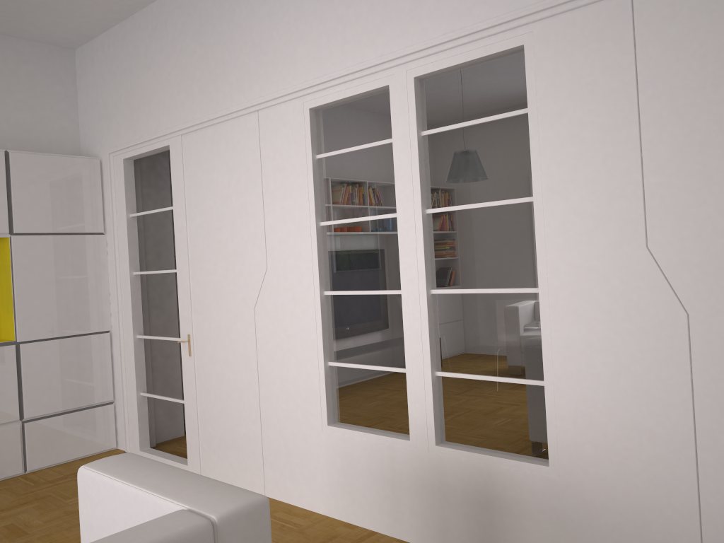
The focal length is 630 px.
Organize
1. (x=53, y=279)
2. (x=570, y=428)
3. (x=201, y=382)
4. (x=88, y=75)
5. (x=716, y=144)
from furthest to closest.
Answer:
(x=88, y=75), (x=53, y=279), (x=201, y=382), (x=570, y=428), (x=716, y=144)

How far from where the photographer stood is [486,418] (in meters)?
2.97

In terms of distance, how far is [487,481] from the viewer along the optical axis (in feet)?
9.61

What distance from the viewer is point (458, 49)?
2.95 metres

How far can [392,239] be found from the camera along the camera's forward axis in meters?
3.31

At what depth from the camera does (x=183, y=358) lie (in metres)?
4.59

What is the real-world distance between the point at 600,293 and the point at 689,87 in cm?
84

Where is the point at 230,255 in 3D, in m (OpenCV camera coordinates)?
(-0.88, -0.02, 4.19)

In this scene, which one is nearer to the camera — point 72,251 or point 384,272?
point 384,272

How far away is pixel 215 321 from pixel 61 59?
296 centimetres

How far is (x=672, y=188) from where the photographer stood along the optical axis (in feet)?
7.72

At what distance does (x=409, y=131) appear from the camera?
10.4 feet

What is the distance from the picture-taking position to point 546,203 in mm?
2687

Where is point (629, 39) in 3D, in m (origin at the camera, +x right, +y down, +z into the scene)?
(1.04, -0.85, 2.43)

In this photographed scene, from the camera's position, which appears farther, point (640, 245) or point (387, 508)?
point (387, 508)

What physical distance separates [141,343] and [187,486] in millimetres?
3566

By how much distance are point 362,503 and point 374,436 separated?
0.40m

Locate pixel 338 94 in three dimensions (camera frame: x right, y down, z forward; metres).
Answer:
(-0.13, -0.91, 3.48)

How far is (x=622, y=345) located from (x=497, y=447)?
0.81 meters

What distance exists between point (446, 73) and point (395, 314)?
1245 mm

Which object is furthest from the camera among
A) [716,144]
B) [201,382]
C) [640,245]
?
[201,382]

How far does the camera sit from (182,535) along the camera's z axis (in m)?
1.51

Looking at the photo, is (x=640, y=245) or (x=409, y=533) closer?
(x=640, y=245)
